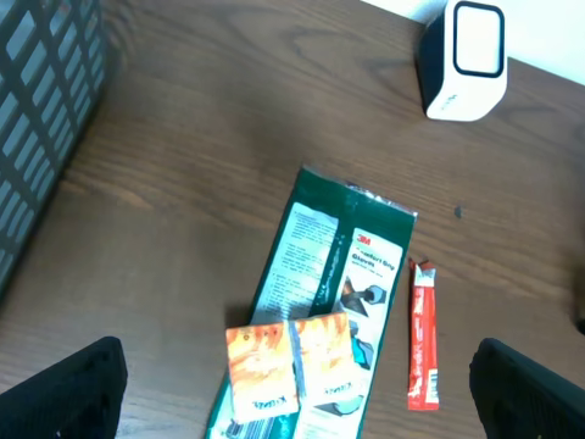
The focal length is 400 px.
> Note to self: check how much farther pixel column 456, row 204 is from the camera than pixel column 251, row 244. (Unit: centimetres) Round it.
8
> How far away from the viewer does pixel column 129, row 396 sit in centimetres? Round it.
34
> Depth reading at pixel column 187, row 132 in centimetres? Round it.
42
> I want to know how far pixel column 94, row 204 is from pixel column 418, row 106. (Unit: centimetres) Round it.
39
